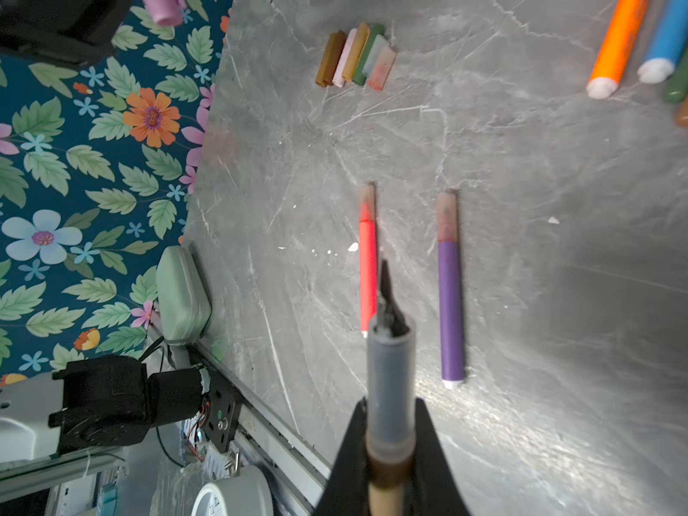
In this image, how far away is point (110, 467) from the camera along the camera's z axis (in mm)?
682

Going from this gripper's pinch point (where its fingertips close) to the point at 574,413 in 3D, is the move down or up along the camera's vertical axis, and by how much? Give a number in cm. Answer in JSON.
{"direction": "down", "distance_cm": 3.7}

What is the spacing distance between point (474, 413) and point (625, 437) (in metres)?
0.08

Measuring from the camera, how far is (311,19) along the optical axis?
1.337 feet

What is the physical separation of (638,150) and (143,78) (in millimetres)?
793

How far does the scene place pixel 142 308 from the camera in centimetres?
69.7

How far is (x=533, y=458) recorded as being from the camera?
0.16 m

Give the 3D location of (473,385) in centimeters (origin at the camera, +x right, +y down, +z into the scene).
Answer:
(9.2, 8.4, 19.3)

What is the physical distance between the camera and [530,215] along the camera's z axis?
0.584 feet

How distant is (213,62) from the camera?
0.70m

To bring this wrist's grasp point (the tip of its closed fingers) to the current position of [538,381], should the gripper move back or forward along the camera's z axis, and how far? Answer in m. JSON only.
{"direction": "forward", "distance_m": 0.071}

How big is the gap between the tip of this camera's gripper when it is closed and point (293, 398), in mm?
264

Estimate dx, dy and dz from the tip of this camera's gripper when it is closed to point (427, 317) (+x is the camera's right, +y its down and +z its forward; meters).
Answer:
(0.054, -0.003, 0.130)

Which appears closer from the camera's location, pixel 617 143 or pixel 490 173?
pixel 617 143

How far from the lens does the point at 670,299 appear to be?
0.413 ft

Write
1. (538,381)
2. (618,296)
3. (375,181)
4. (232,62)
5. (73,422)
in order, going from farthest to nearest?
(232,62) > (73,422) > (375,181) > (538,381) > (618,296)

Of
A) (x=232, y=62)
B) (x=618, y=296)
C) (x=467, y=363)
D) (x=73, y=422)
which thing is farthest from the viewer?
(x=232, y=62)

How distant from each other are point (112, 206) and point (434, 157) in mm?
659

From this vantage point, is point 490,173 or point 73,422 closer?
point 490,173

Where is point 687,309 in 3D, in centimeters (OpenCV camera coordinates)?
(17.3, 2.5, 12.1)

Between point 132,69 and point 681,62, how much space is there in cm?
80.0

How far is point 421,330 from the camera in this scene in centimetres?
22.7

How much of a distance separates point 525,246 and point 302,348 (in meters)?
0.25

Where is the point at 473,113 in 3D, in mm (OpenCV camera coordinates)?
(105, -109, 216)

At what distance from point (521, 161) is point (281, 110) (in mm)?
352

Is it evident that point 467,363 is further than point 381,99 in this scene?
No

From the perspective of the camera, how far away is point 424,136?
0.25 metres
